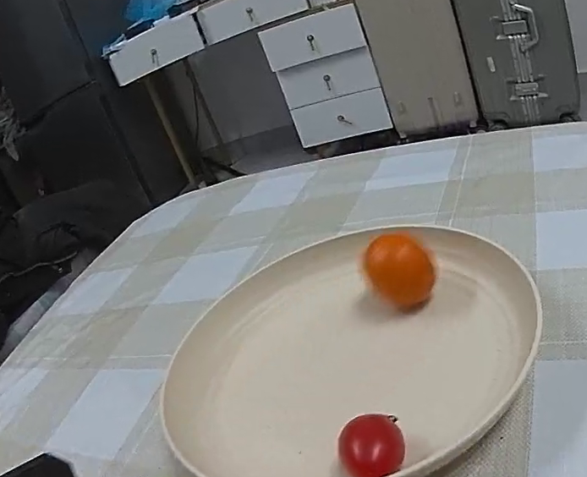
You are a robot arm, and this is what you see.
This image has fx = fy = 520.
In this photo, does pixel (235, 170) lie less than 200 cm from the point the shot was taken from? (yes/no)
No
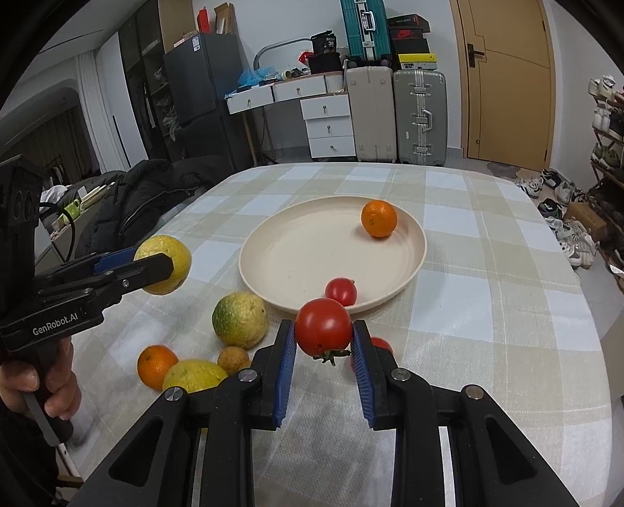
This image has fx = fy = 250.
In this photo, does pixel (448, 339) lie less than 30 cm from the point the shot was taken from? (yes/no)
Yes
